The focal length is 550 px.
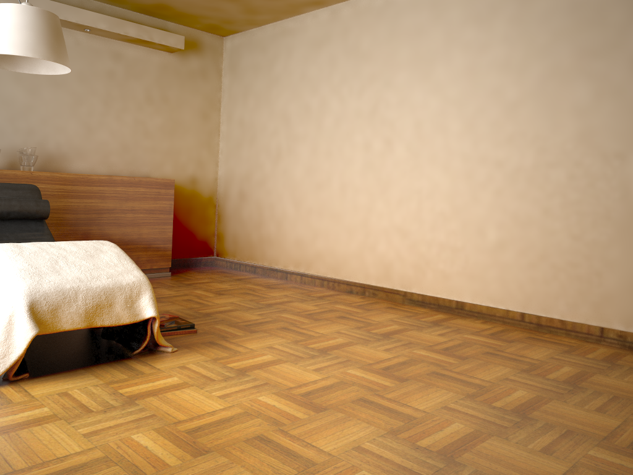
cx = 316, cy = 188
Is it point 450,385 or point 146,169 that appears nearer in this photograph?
point 450,385

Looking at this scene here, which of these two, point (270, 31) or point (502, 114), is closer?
point (502, 114)

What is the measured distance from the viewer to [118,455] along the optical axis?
1623 mm

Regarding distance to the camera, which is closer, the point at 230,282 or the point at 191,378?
the point at 191,378

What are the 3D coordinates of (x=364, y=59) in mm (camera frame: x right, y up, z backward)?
(397, 1065, -4523)

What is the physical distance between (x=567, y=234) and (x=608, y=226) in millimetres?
237

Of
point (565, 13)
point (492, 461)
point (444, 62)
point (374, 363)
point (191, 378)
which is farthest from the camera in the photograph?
point (444, 62)

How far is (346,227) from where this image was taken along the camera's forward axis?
459 centimetres

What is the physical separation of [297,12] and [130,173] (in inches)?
85.6

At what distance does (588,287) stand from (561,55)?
1.42m

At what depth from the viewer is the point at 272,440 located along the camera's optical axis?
1765mm

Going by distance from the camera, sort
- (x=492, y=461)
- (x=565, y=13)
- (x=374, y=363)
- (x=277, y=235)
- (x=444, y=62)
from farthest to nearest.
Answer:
1. (x=277, y=235)
2. (x=444, y=62)
3. (x=565, y=13)
4. (x=374, y=363)
5. (x=492, y=461)

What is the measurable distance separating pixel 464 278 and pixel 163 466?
106 inches

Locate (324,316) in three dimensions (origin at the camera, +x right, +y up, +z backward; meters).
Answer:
(0.05, -0.85, -3.59)

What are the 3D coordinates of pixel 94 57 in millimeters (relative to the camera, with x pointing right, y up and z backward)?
(-2007, 1178, -4931)

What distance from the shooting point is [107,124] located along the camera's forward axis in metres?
5.03

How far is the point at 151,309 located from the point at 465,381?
1.46m

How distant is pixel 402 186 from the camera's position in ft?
13.8

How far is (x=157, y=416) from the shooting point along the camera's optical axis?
191 cm

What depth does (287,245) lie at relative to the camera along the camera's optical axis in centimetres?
510

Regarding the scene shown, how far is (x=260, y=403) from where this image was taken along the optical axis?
2.07 meters

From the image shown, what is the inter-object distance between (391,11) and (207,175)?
2.62 meters

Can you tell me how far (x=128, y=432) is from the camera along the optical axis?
1783mm
